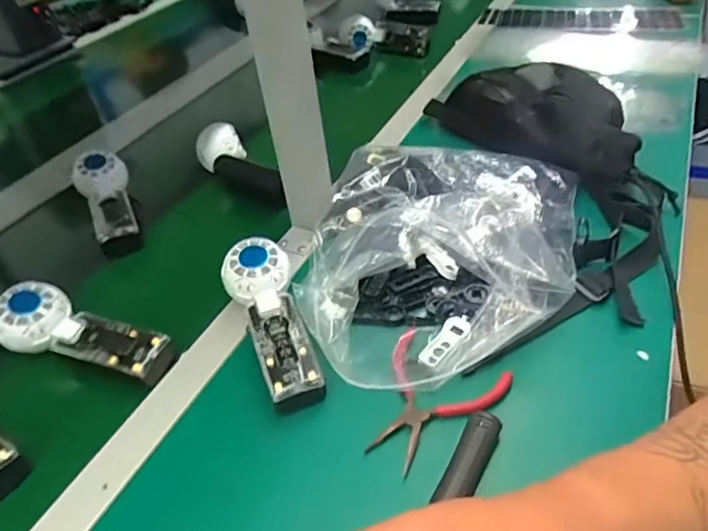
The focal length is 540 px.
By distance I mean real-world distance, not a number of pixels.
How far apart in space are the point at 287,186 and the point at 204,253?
0.17 metres

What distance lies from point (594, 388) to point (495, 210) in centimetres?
19.4

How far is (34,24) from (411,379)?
112.2cm

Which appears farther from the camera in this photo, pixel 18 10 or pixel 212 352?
pixel 18 10

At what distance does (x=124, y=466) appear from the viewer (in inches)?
16.18

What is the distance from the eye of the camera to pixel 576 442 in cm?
42.1

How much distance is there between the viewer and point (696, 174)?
1.70 metres

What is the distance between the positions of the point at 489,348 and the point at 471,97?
1.295 ft

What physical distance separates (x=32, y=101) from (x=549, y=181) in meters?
1.09

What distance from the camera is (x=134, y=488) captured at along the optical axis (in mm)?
402

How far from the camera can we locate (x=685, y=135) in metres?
0.71

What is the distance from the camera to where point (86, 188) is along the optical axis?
2.220 feet

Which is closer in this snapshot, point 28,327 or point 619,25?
point 28,327

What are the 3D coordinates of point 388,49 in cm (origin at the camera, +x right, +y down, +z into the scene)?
(6.3, -39.5, 98.0)

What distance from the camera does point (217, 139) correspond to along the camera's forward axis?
69.1cm

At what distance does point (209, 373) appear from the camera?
45.4 centimetres

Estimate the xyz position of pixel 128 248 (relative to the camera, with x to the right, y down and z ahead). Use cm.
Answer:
(-25.7, -1.9, 61.2)

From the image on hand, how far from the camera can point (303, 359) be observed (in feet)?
1.44

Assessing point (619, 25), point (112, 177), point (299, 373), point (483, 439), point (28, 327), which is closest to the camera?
point (483, 439)

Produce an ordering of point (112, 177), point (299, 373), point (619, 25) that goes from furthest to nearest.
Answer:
point (619, 25) → point (112, 177) → point (299, 373)

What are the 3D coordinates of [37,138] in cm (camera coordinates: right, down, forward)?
(-72.1, -28.8, 122.1)

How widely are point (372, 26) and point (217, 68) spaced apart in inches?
13.74

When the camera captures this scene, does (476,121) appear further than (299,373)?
Yes
